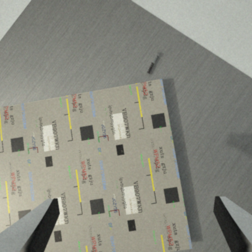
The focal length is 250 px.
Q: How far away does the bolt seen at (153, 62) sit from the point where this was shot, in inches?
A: 9.2
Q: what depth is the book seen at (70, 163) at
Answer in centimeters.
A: 22.6
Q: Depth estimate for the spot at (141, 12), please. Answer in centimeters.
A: 24.5
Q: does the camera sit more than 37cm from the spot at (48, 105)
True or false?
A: false
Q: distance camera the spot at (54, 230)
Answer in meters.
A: 0.221
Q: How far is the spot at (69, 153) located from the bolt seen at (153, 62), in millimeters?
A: 115
